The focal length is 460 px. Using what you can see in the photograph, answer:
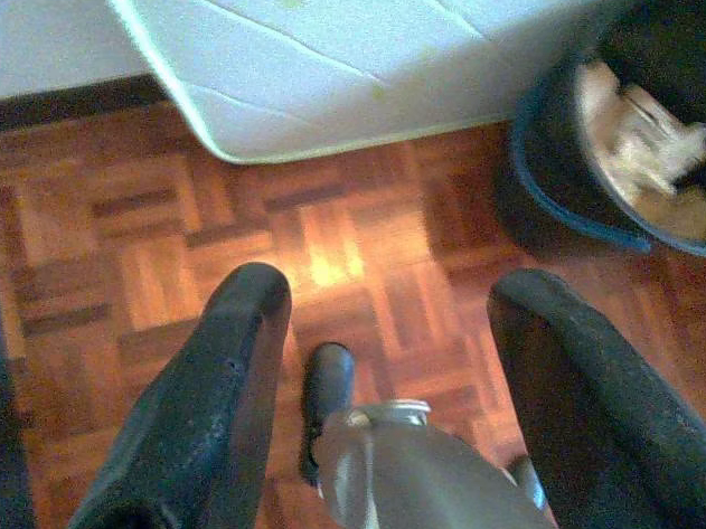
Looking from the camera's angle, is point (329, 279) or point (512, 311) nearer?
point (512, 311)

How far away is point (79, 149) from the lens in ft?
2.224

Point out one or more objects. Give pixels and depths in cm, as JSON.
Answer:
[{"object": "bin", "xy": [624, 141], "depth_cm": 53.8}]

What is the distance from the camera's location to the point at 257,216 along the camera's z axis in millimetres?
677

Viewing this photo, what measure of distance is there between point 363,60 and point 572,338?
45.7 cm

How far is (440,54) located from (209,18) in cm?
24.0

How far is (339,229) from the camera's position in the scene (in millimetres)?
685

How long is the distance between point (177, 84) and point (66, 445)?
511 millimetres

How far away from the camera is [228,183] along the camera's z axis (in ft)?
2.232

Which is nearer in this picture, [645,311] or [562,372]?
[562,372]

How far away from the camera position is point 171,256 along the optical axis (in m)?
0.665

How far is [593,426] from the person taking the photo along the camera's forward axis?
6.4 centimetres

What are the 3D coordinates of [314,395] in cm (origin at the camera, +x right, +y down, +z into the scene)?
(-5.1, 17.6, 61.4)

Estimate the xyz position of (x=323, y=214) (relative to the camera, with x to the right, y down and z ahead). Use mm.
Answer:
(-43, -75, 685)

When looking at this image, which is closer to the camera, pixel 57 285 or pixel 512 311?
pixel 512 311

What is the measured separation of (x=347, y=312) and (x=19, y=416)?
0.468 m

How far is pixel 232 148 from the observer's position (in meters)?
0.613

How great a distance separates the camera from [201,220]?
671 mm
